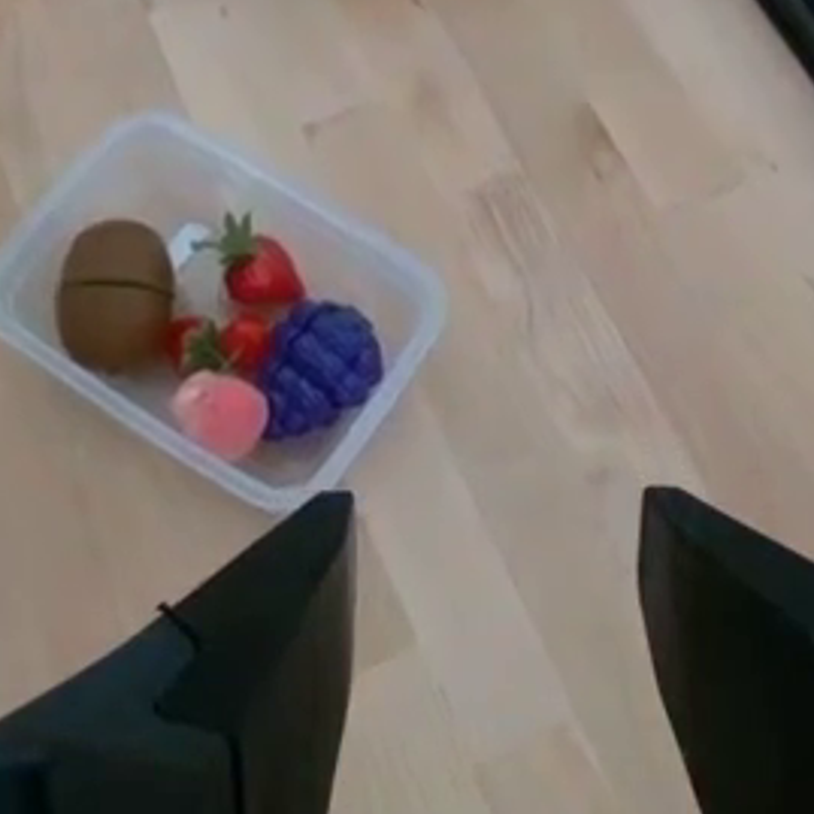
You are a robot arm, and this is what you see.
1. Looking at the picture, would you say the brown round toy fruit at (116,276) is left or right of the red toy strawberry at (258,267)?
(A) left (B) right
(A) left
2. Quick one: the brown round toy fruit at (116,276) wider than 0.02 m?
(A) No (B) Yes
(B) Yes
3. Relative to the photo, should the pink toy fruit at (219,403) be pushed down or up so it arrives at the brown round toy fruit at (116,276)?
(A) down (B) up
(B) up
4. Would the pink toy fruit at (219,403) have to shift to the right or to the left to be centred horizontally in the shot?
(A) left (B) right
(B) right
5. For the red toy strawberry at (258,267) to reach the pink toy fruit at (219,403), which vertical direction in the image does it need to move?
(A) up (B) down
(B) down
